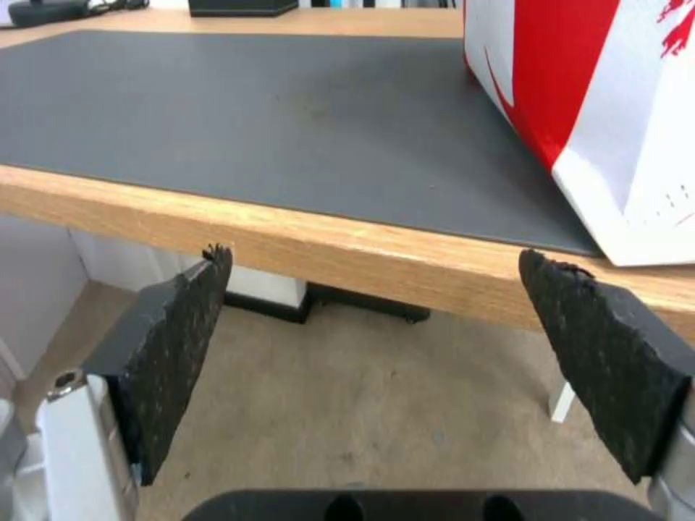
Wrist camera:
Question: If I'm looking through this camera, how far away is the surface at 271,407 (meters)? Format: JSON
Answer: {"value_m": 1.062}

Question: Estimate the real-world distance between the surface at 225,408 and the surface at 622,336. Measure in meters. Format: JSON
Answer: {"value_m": 1.120}

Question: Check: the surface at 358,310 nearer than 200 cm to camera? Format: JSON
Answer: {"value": true}

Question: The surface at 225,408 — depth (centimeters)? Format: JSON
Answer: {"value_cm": 106.3}

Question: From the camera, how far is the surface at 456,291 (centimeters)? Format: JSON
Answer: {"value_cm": 18.2}

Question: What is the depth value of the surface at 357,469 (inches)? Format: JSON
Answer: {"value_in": 36.7}

